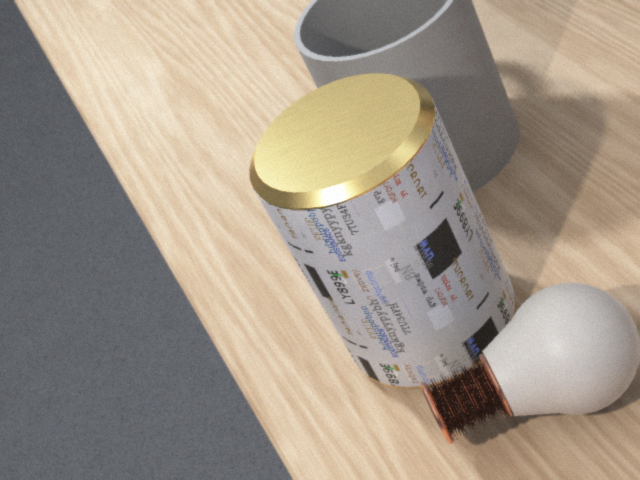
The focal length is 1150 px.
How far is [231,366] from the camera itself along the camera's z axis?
521 mm

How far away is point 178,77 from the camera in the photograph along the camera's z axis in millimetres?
742

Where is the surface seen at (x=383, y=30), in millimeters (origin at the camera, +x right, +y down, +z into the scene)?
(32, -104, 570)

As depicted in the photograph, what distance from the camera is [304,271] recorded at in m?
0.44

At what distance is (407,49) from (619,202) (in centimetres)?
11.3

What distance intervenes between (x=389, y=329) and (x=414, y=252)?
38mm

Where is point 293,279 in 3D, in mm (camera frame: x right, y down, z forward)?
(-13, 19, 548)

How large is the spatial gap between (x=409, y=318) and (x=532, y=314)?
0.05 m

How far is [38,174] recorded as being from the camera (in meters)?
2.06

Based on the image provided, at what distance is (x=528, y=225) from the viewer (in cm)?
50.9

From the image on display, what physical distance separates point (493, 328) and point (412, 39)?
0.13m

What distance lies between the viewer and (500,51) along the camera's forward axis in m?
0.62

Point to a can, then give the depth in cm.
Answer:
[384, 227], 40.6 cm

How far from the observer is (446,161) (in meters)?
0.42

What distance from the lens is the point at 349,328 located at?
0.45 meters

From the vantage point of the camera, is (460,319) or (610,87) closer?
(460,319)

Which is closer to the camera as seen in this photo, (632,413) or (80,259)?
(632,413)

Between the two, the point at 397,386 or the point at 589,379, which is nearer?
the point at 589,379
